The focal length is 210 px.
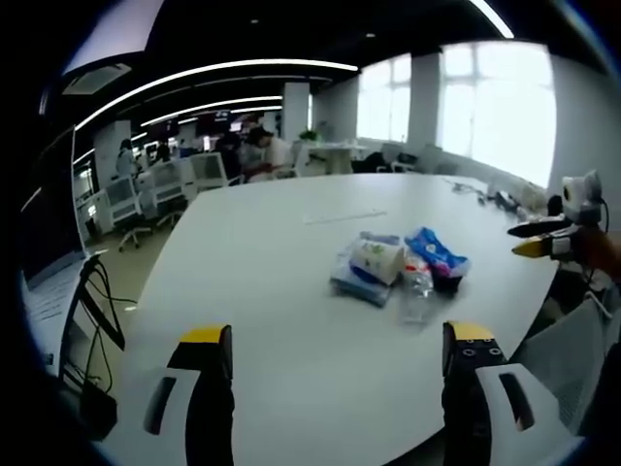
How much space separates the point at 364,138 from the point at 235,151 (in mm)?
3160

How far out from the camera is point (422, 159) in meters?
2.186

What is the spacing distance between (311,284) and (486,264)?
0.450m

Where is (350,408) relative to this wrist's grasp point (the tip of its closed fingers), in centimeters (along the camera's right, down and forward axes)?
(2.5, 14.8, 5.7)

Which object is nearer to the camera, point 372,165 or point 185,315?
point 185,315

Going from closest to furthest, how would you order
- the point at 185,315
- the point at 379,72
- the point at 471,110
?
the point at 185,315
the point at 471,110
the point at 379,72

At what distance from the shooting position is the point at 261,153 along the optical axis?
227.0 cm

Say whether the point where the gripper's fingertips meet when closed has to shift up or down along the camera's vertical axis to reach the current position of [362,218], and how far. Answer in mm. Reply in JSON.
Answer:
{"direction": "up", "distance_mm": 114}

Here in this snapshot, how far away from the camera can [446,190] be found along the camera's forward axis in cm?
105.3

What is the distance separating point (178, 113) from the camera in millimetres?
3537

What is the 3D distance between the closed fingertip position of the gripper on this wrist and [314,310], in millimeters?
210

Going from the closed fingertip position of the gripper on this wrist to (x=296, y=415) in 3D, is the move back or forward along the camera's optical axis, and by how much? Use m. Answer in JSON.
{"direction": "forward", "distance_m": 0.046}

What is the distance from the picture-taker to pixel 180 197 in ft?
7.068

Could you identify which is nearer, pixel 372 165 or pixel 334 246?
pixel 334 246

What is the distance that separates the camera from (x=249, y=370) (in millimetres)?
218

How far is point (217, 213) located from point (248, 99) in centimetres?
572.6

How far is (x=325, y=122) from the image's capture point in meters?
5.479

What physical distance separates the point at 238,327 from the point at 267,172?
2.229m

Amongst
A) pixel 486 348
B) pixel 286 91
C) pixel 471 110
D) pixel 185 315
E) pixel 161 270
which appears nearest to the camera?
pixel 486 348

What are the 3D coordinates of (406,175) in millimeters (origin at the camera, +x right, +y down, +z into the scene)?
(526, -449, 1336)

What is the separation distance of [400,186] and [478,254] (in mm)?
643

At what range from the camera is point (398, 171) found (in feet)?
8.517

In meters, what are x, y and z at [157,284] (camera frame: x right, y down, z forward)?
(-0.389, 0.102, 0.331)

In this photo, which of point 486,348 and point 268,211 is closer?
point 486,348

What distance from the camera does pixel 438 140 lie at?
8.047ft

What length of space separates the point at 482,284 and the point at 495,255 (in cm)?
18.5

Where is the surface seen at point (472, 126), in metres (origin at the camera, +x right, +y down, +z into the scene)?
(1.811, -1.447, 1.897)
